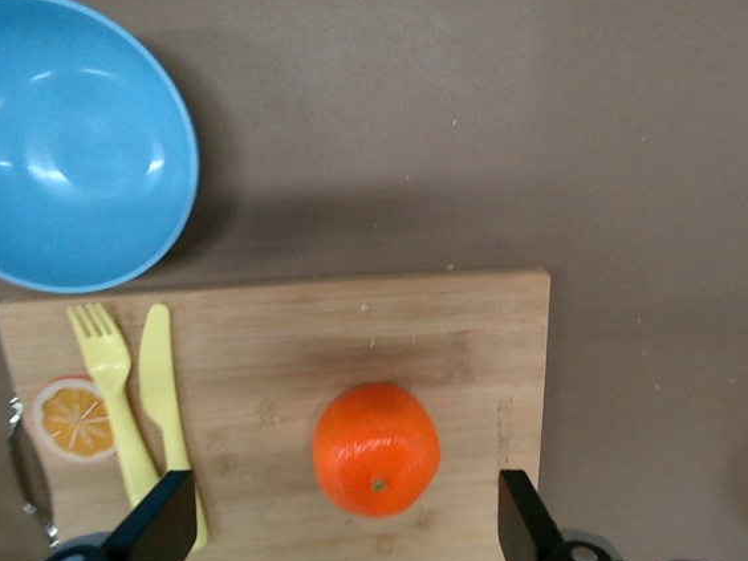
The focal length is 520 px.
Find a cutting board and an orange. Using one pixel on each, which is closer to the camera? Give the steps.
Cutting board: pixel (265, 353), depth ≈ 31.4 cm
Orange: pixel (374, 443), depth ≈ 27.6 cm
Depths: 27.6 < 31.4
Answer: orange
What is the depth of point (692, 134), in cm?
31.1
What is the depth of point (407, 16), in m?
0.280
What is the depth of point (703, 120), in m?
0.309
